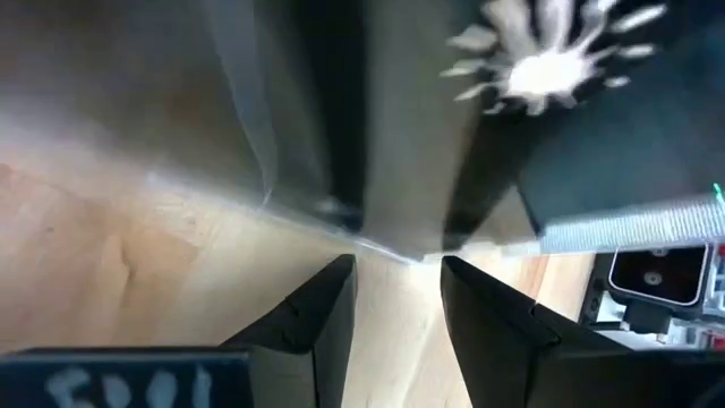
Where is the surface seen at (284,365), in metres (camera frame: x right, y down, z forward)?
(-0.010, 0.019, 0.045)

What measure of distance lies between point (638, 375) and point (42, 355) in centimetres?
6.1

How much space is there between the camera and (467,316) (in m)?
0.09

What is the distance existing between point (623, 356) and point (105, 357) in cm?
5.4

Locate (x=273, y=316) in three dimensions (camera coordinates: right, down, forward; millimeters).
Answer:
(-17, 20, 68)

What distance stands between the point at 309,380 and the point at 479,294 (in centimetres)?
4.1

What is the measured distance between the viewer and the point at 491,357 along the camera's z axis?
7.3 cm

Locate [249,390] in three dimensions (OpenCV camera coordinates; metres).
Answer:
(-0.011, 0.018, 0.036)

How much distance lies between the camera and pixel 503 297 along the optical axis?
0.08 m

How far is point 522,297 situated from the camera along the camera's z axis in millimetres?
77

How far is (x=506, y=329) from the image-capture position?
0.07 meters

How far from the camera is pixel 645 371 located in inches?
1.50

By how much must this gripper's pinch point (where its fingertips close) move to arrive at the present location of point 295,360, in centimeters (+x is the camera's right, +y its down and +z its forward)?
(-2.0, 0.1, -6.1)

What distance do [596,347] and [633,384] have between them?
20 millimetres

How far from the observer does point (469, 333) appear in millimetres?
84

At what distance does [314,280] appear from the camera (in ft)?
0.28

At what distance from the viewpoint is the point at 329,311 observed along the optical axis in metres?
0.07

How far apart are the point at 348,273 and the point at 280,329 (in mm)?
30
